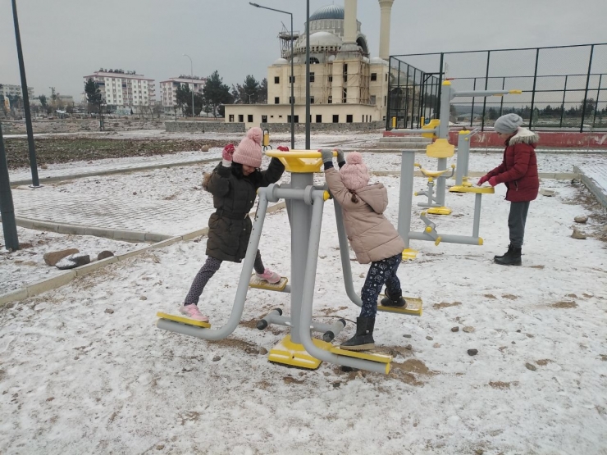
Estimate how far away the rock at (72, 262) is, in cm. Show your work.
Edges: (55, 266), (89, 256)
Real size ≈ 38.1 cm
Size in pixels = √((89 − 55)² + (266 − 256)²) = 35 px
Focal length ≈ 460 px
Depth = focal length × real size ÷ size in pixels = 460 × 38.1 ÷ 35 = 500.7 cm
